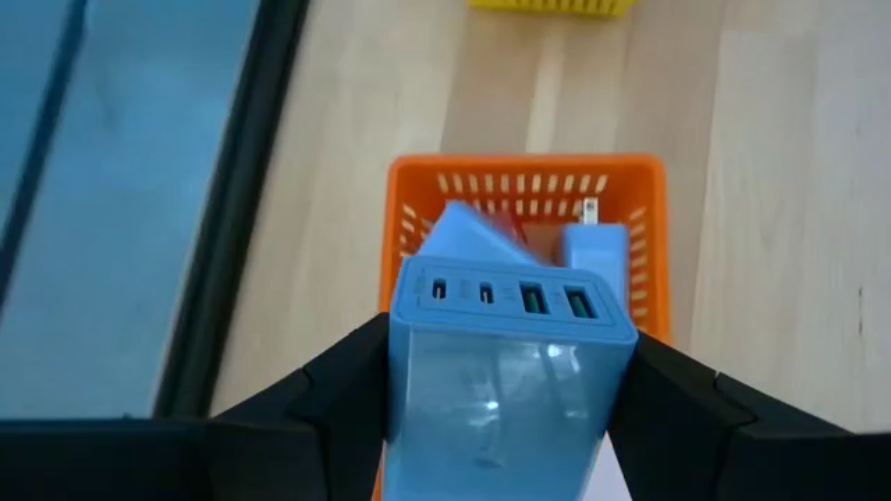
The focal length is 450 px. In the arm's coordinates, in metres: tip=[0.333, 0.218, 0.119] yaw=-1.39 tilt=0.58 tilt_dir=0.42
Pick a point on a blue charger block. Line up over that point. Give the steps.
Blue charger block: pixel (508, 365)
Where the gripper would land: (491, 333)
Offset right in the image: about 0.005 m
Offset up in the image: about -0.007 m
Image right, in the arm's axes = (cos(yaw), sin(yaw)) = (cos(-1.39), sin(-1.39)) = (0.180, -0.984)
Image up, in the arm's axes = (-sin(yaw), cos(yaw)) = (0.984, 0.180)
Move = offset right * image right + offset up * image up = 0.005 * (0.180, -0.984) + (-0.007) * (0.984, 0.180) = (-0.006, -0.006) m
New position = tip + move = (0.333, 0.218) + (-0.006, -0.006) = (0.327, 0.212) m
Distance to move = sqrt((-0.006)^2 + (-0.006)^2) = 0.008 m
Lined up before moving (within 0.02 m)? 0.008 < 0.02, so yes
